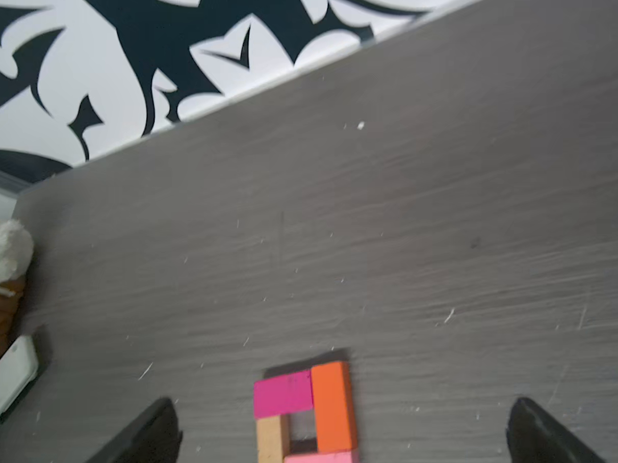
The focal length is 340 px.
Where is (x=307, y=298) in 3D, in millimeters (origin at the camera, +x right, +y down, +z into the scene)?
(0, 62, 345)

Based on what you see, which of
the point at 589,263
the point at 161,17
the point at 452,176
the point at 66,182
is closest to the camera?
the point at 589,263

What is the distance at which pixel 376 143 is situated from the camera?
1.191ft

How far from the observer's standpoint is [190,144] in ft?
1.762

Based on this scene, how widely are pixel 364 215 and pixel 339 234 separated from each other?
0.105ft

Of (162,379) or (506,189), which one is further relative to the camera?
(162,379)

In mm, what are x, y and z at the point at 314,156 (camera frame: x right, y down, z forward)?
(9, -83, 403)

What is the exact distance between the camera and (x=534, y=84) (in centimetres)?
29.3

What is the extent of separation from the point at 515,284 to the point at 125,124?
61.6cm

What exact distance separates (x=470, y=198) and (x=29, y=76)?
623 mm

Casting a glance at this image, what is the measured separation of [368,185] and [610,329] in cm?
22.6

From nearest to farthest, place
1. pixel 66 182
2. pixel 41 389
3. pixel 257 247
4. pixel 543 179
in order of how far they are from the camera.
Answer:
1. pixel 543 179
2. pixel 257 247
3. pixel 41 389
4. pixel 66 182

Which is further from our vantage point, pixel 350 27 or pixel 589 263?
pixel 350 27

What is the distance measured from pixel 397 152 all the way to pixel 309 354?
8.09 inches

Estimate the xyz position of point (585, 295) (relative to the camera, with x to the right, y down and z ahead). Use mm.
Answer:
(200, 43, 226)

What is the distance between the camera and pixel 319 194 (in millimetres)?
380

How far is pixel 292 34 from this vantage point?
441 mm

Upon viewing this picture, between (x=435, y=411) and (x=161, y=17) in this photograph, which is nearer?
(x=435, y=411)

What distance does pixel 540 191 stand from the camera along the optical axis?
10.31 inches

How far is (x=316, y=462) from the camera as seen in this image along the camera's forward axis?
27.7 centimetres

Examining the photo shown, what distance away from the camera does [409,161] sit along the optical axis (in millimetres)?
334

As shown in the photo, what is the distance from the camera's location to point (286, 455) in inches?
11.71

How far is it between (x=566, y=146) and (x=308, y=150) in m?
0.265
